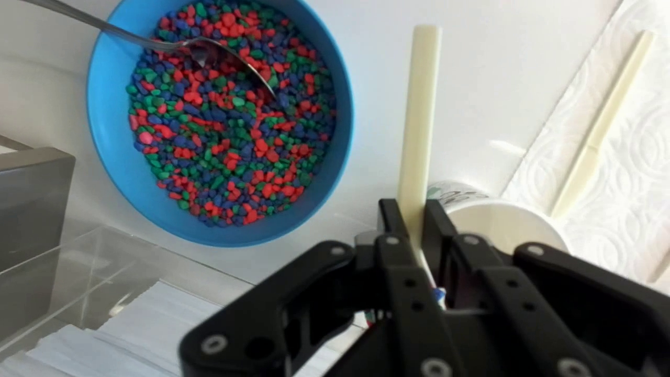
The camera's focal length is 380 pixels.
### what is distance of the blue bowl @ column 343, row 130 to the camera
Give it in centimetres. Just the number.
24.9

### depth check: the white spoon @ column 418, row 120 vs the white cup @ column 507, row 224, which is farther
white cup

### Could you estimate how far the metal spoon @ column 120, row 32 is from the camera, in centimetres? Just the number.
23.4

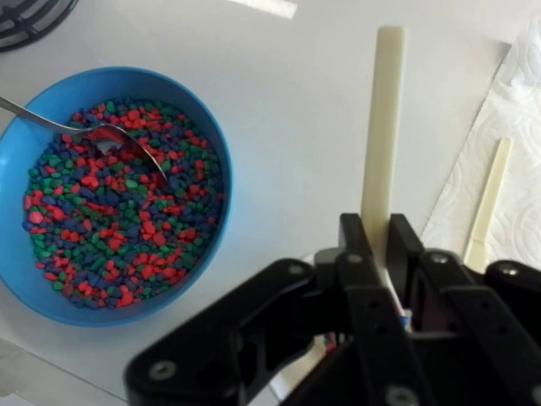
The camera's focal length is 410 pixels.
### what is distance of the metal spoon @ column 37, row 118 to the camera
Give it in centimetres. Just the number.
29.7

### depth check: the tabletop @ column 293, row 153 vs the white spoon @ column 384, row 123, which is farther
tabletop

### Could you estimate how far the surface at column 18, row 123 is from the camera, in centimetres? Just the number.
30.3

